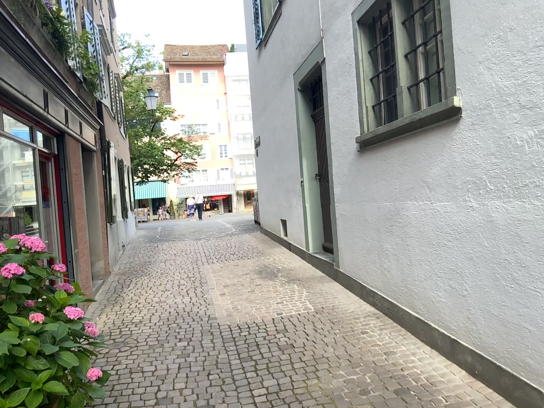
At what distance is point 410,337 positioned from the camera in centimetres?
394

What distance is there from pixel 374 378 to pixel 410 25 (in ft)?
9.82

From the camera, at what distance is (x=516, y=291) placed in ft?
8.75

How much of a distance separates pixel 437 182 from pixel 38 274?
276 centimetres

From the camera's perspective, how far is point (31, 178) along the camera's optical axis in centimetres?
434

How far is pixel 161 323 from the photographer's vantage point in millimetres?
4922

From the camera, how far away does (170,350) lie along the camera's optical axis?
4098 millimetres

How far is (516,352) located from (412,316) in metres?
1.30

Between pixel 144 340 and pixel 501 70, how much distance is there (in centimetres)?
375

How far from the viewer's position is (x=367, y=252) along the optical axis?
4.99 meters

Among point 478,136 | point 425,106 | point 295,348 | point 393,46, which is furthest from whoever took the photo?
point 393,46

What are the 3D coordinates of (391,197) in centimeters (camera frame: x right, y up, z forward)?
(117, 6, 428)

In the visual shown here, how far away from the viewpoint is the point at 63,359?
2.19 meters

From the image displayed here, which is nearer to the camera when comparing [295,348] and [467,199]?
[467,199]

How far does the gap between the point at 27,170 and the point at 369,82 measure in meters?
3.50

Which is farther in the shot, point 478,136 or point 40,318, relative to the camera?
point 478,136

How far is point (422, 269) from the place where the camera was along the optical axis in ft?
12.4

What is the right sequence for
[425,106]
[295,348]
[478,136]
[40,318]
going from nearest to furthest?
[40,318], [478,136], [425,106], [295,348]

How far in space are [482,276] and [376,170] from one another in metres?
1.83

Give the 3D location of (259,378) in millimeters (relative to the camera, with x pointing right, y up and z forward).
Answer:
(-62, -1315, 3426)

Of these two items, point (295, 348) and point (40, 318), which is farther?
point (295, 348)

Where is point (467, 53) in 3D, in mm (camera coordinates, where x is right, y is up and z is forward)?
(1307, 987, 2963)

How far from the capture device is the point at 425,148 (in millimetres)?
3598
